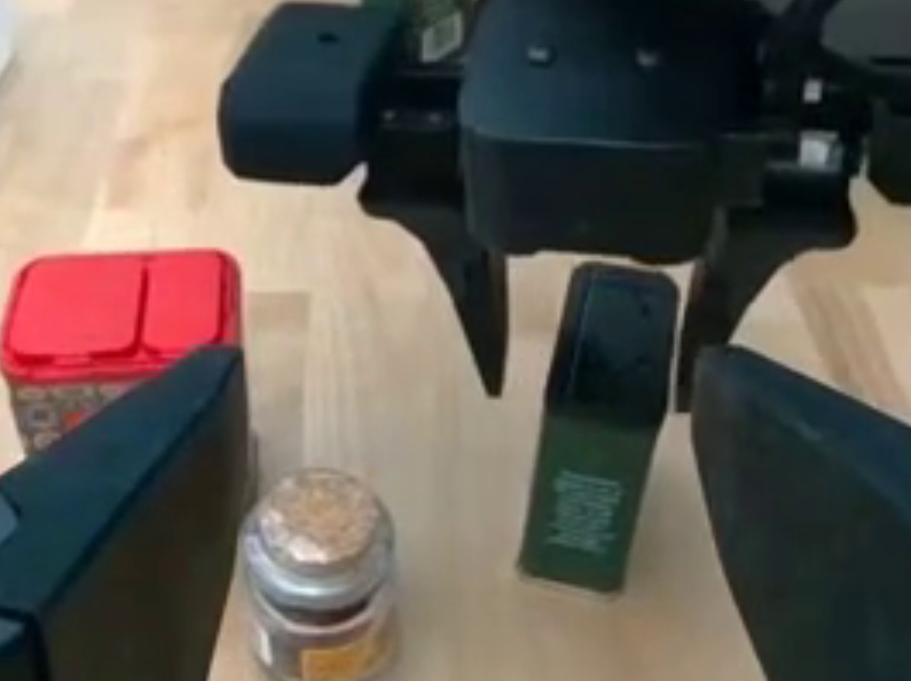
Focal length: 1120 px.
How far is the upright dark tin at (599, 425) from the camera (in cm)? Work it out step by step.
Physical span ~ 2.8 cm
Edges: (543, 413), (654, 438)
Span in pixels = sqrt((654 - 543)**2 + (438 - 413)**2) = 114 px
Depth = focal length * physical span / span in pixels = 1120 * 2.8 / 114 = 27.5 cm
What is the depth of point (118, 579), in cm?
6.7
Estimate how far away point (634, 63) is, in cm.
20.3
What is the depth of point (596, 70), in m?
0.203
